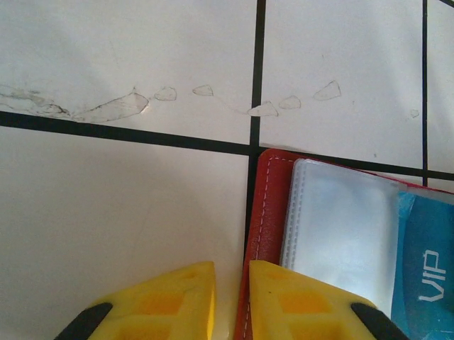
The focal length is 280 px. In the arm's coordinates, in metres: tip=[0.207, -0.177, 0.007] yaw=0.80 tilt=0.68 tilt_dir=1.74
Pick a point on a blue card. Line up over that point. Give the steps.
Blue card: pixel (425, 262)
Where the gripper would land: (226, 271)
Gap right in the picture ≈ 0.089 m
Gap up in the picture ≈ -0.003 m
Picture right, in the arm's axes = (cos(yaw), sin(yaw)) = (cos(0.80), sin(0.80)) = (0.697, 0.717)
Picture up, in the arm's axes = (-sin(yaw), cos(yaw)) = (-0.717, 0.697)
Move = gap right × picture right + gap up × picture up = 0.089 × (0.697, 0.717) + (-0.003) × (-0.717, 0.697) = (0.064, 0.062) m
Goal = tip + move = (0.207, -0.177) + (0.064, 0.062) = (0.271, -0.115) m
Distance to move = √(0.064² + 0.062²) = 0.089 m
Lined up to begin with (within 0.02 m)? 0.089 ≥ 0.02, so no
